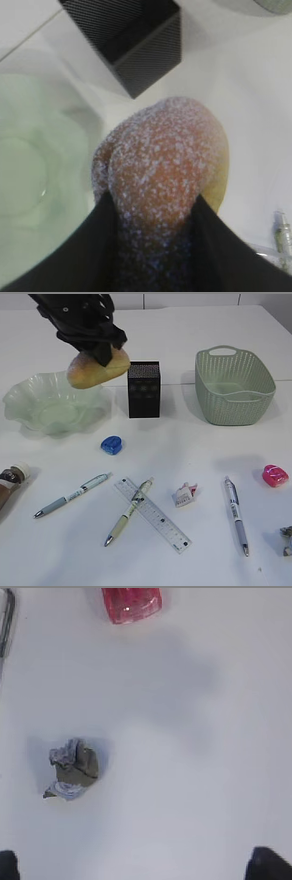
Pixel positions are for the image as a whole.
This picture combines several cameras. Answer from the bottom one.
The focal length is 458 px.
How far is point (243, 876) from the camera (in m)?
0.324
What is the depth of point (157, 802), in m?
0.322
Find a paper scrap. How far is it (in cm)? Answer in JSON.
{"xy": [74, 769], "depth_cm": 29.7}
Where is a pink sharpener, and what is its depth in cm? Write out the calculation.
Position in the image: (132, 589)
Endpoints: (101, 591), (160, 591)
Apparent span = 160 - 101 = 59 px
Physical span: about 3.9 cm
Depth = focal length * physical span / apparent span = 458 * 3.9 / 59 = 30.3 cm
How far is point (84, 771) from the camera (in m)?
0.301
